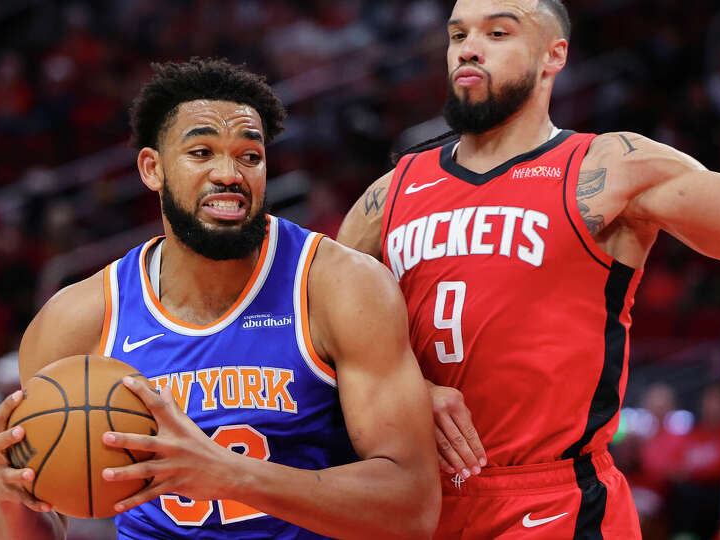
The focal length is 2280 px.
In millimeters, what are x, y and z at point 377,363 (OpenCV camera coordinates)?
(51, 274, 6691)

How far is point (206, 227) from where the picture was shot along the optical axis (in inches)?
277

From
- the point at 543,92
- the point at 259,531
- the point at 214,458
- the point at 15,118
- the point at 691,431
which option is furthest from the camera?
the point at 15,118

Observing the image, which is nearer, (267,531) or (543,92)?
(267,531)

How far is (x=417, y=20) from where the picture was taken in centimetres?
2882

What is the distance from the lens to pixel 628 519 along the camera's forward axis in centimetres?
763

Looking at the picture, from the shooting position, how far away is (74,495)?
5.85m

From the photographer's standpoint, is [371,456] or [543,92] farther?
[543,92]

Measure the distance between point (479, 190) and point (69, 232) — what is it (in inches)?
568

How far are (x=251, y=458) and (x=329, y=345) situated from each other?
2.96 feet

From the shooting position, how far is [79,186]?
2401 centimetres

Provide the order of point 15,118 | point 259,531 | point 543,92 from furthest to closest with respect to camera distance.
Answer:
point 15,118
point 543,92
point 259,531

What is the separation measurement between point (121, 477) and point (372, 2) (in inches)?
972

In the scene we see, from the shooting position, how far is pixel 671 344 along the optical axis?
2026cm

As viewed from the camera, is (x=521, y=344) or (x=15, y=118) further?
(x=15, y=118)

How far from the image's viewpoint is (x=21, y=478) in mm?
5886

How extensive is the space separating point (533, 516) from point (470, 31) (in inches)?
68.6

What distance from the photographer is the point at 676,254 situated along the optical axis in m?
21.5

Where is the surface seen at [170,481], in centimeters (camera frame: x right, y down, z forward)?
(-47, 53, 570)

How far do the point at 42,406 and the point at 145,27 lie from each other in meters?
23.0

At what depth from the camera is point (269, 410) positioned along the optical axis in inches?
270

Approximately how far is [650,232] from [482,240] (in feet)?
1.87

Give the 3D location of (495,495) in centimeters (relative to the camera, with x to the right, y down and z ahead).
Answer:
(44, 74, 749)
